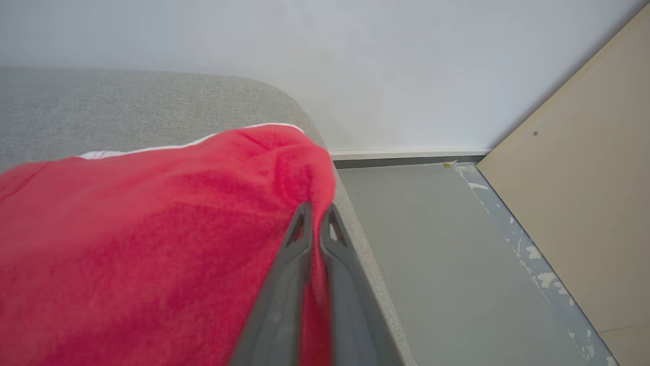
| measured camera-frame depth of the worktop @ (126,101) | 0.217 meters |
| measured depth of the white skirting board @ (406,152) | 0.754 meters |
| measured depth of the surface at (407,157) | 0.778 meters |
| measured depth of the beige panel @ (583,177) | 0.637 meters |
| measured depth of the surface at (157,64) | 0.352 meters |
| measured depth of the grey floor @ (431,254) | 0.651 meters |
